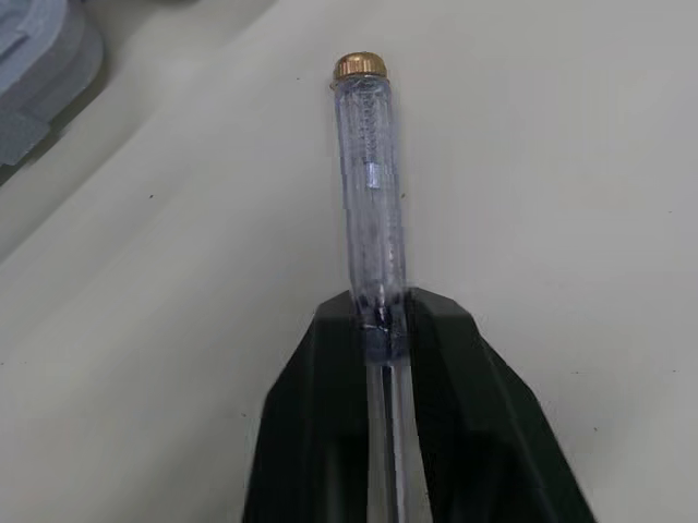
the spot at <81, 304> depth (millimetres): 102
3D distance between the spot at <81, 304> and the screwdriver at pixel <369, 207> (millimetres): 73
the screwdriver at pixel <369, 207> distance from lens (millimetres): 98
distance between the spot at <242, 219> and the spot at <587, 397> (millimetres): 91
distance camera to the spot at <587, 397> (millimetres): 97
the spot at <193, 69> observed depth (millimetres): 105
